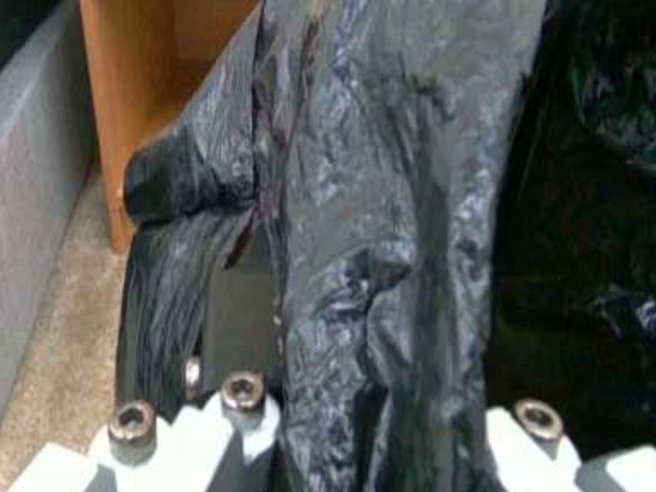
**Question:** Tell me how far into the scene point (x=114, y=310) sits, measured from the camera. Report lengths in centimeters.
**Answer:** Depth: 61.4 cm.

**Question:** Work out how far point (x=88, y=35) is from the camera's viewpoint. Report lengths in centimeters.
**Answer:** The depth is 53.9 cm.

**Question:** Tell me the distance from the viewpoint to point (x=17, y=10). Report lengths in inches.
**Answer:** I'd say 22.6 in.

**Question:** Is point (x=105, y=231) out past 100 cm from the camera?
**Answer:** no

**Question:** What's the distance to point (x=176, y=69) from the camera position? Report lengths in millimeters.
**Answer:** 838 mm from the camera.

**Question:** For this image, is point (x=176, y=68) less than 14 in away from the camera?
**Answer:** no

